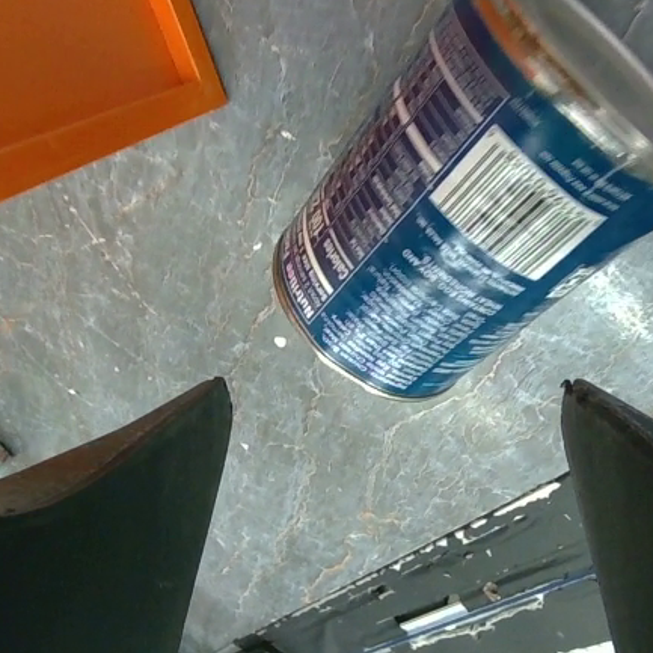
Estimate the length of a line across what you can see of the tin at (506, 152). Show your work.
Physical size ≈ 13.3 cm
Edge pixels: (299, 326), (629, 51)
Size in pixels = √((629 − 299)² + (326 − 51)²) = 430 px
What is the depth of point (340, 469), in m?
0.355
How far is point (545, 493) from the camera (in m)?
0.307
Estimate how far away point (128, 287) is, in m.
0.329
